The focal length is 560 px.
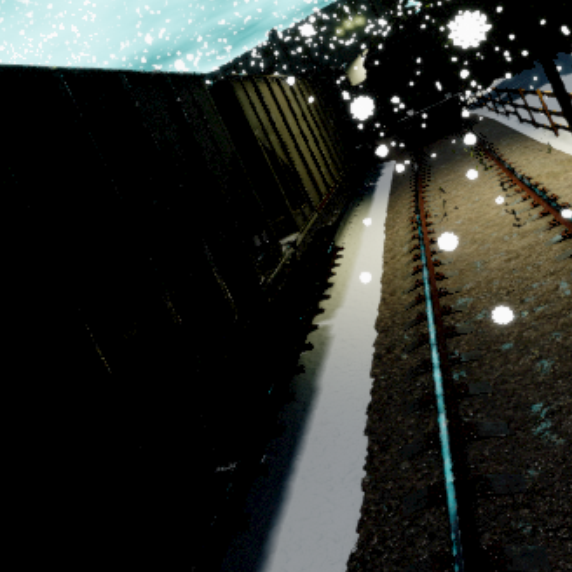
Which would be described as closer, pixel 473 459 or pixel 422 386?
pixel 473 459

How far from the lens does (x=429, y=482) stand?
493 centimetres

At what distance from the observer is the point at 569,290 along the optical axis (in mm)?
7093

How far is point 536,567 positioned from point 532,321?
337 centimetres

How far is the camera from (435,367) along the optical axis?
6.15 m

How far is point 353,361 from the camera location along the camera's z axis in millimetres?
7766

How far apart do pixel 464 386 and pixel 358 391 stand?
55.8 inches

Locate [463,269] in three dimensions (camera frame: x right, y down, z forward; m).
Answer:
(2.62, -0.32, 9.12)

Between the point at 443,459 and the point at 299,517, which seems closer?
the point at 443,459

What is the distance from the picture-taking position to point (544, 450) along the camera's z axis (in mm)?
4796

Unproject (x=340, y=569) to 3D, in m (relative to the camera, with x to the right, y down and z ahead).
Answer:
(0.36, 2.05, 4.57)

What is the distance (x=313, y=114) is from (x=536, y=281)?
863 cm

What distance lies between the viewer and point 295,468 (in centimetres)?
584

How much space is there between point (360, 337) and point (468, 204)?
566 centimetres

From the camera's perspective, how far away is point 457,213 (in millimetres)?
12361

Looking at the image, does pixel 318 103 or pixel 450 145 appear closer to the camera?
pixel 318 103

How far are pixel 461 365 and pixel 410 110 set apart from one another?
21.5 metres

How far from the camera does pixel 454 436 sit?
17.1ft

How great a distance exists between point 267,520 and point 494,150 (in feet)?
48.4

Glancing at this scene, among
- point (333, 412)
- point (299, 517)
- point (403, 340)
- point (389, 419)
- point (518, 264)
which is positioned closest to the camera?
point (299, 517)

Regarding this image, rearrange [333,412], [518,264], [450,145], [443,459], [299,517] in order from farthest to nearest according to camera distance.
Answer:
[450,145] > [518,264] > [333,412] > [299,517] > [443,459]

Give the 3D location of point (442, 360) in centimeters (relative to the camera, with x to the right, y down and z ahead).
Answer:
(161, 74, 651)

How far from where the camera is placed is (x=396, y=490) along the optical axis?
5059 millimetres
